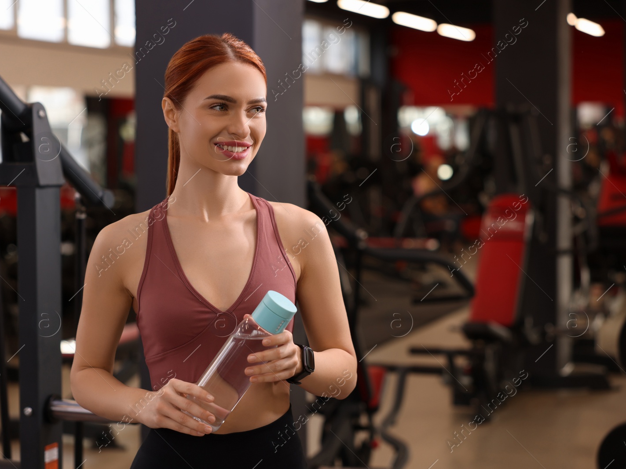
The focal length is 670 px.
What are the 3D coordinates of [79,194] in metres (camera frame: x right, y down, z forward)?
(-0.55, -0.10, 1.59)

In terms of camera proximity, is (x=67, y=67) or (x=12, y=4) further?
(x=67, y=67)

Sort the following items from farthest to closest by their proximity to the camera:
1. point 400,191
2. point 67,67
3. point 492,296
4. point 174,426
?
point 400,191 → point 67,67 → point 492,296 → point 174,426

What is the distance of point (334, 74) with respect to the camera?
13533 mm

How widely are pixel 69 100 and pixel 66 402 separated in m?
11.3

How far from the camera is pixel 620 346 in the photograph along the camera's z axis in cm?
272

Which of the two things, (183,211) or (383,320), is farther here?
(383,320)

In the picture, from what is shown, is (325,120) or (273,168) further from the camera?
(325,120)

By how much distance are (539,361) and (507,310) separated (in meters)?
0.69

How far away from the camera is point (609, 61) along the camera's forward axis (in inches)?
500

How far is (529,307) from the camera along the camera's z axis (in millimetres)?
5003

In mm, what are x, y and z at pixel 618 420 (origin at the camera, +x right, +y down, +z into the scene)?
(1736, 1060, 3841)

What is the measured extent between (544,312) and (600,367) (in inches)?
22.0

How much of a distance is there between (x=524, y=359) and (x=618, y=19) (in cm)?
1013

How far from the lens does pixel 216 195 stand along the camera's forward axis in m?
1.10

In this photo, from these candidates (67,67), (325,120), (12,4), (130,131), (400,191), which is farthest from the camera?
(325,120)

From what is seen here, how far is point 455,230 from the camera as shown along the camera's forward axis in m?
9.78

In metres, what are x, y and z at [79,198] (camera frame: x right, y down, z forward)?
(-0.56, -0.09, 1.61)

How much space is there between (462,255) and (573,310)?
5.84m

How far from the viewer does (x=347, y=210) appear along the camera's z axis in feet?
31.6

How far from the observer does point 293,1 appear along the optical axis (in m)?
1.66

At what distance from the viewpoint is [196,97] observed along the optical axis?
1024mm

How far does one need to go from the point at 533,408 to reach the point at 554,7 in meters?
2.73
